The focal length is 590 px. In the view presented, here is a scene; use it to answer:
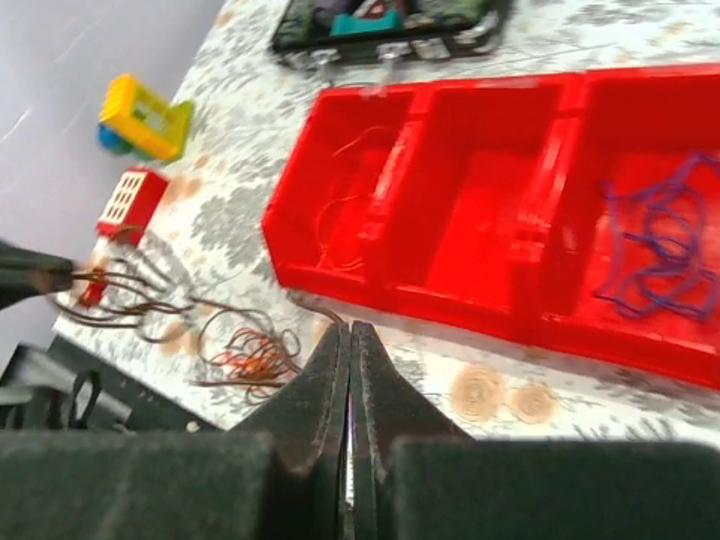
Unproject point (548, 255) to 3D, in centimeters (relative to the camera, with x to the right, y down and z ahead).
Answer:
(11.4, -0.9, 35.6)

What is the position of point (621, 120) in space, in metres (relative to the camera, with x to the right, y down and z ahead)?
(0.178, -0.102, 0.396)

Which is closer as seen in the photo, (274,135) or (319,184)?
(319,184)

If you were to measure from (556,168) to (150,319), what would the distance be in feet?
1.604

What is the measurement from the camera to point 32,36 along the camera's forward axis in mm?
747

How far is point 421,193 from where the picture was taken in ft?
1.496

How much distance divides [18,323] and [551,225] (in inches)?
28.88

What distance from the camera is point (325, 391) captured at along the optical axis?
9.7 centimetres

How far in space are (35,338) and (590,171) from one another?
0.757m

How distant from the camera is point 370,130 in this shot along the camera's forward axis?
53.8 cm

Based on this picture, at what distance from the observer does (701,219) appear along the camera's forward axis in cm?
38.0

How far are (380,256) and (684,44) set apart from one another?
0.925 ft

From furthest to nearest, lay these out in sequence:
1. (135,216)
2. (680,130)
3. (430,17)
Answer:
(135,216)
(430,17)
(680,130)

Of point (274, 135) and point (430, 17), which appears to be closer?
point (430, 17)

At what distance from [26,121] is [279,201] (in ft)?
1.542

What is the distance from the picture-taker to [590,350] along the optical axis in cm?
35.6

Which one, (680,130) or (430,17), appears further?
(430,17)

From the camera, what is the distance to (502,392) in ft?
1.348

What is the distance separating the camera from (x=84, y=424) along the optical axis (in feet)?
1.843

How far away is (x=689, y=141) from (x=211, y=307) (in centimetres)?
45.8

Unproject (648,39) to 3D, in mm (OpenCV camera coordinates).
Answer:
(228, -182, 459)

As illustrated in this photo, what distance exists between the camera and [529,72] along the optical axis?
0.513m

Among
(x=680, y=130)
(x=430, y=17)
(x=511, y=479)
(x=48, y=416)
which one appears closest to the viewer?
(x=511, y=479)
